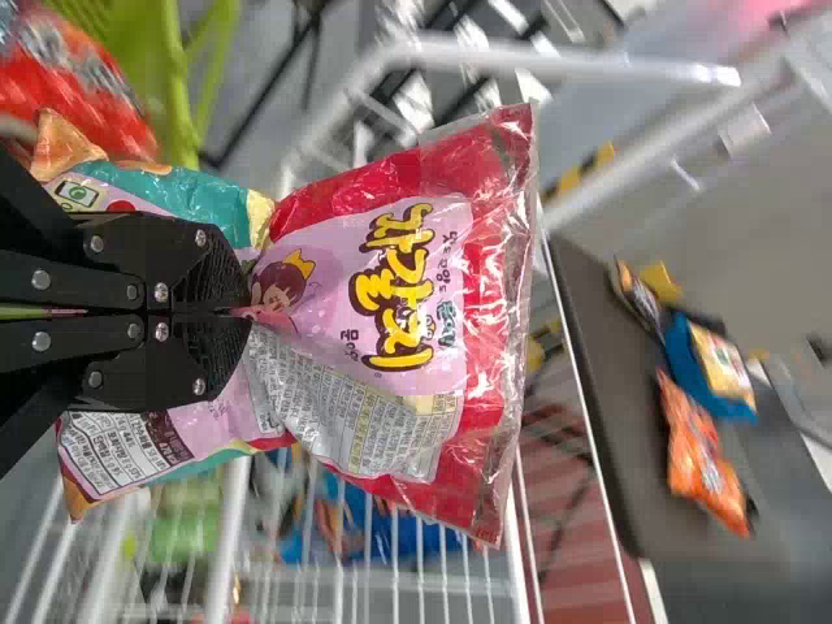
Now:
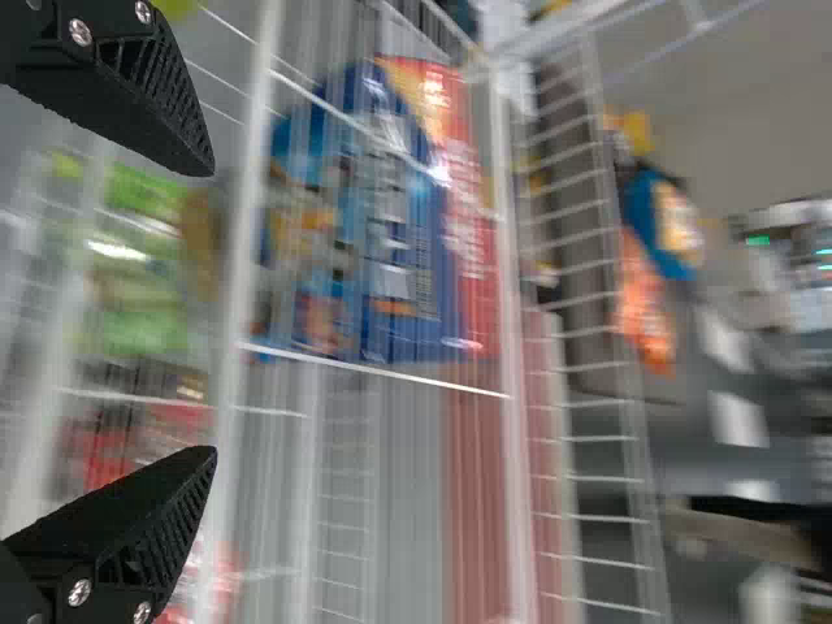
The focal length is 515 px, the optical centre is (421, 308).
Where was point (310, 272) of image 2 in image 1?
[325, 480]
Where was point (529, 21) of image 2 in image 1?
[544, 201]
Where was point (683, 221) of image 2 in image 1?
[726, 362]
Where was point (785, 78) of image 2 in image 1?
[791, 218]
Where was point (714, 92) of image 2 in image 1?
[726, 238]
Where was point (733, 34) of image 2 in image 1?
[728, 188]
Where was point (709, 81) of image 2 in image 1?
[718, 229]
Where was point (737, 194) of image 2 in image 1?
[785, 325]
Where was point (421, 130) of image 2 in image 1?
hidden
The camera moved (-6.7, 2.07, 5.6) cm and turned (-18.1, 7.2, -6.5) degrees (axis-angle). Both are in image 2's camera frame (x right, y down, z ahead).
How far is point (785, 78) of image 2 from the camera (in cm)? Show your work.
In image 1: (791, 218)
Lens distortion: small
Corrected for the turn = (791, 218) rotated by (18.1, -7.2, 6.5) degrees = (746, 92)
Shift in x = 746 - 785 = -39 px
Pixels from centre = 746 - 421 = 325 px
Depth = (focal length * move right - pixels from centre * move ahead) / shift = (515 * (-6.7) - 325 * 5.6) / (-39) = (-3450.5 - 1820) / (-39) = -5270.5 / (-39) = 135.1 cm
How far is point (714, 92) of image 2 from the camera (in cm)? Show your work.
In image 1: (726, 238)
Lens distortion: small
Corrected for the turn = (726, 238) rotated by (18.1, -7.2, 6.5) degrees = (680, 104)
Shift in x = 680 - 714 = -34 px
Pixels from centre = 680 - 421 = 259 px
Depth = (focal length * move right - pixels from centre * move ahead) / shift = (515 * (-6.7) - 259 * 5.6) / (-34) = (-3450.5 - 1450.4) / (-34) = -4900.9 / (-34) = 144.1 cm
